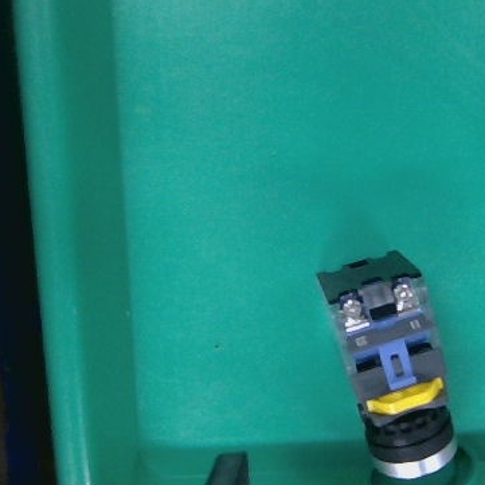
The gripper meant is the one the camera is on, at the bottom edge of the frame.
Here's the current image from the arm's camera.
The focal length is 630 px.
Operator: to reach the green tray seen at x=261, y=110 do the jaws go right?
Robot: nope
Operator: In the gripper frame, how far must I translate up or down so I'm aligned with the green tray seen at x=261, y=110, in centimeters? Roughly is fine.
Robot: up 10cm
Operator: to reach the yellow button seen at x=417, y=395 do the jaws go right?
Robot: yep
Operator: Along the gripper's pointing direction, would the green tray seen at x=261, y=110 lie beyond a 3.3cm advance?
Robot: yep
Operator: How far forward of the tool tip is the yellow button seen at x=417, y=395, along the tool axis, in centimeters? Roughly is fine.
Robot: roughly 3cm
